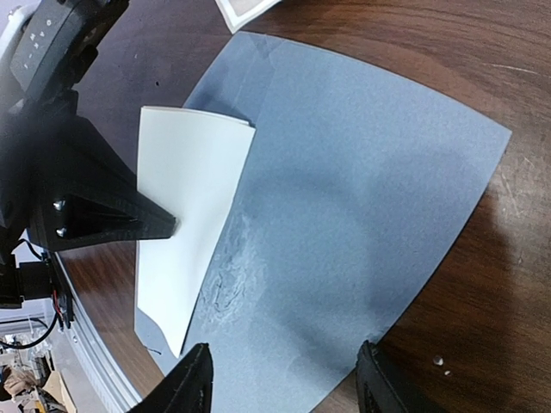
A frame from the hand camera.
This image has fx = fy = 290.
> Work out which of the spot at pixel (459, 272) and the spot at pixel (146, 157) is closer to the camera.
spot at pixel (459, 272)
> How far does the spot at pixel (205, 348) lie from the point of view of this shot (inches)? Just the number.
3.5
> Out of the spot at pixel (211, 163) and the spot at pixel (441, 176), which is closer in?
spot at pixel (441, 176)
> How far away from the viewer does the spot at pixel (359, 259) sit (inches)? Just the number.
3.8
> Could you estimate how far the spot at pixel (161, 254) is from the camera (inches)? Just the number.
6.4
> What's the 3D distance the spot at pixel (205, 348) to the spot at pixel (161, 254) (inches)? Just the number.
3.5
